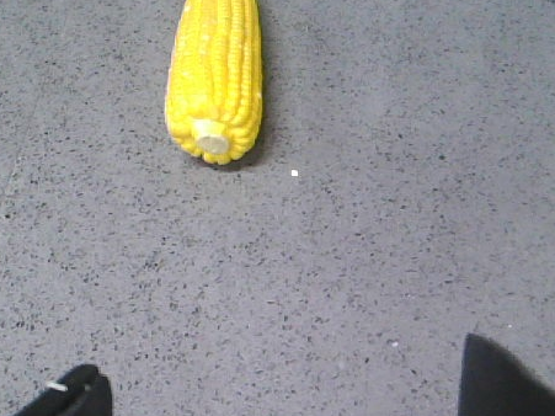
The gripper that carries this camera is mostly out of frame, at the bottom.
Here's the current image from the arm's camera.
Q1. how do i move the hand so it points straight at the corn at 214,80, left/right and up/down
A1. Left by 1.4 inches; up by 1.5 inches

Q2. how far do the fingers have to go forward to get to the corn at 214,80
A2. Roughly 8.6 inches

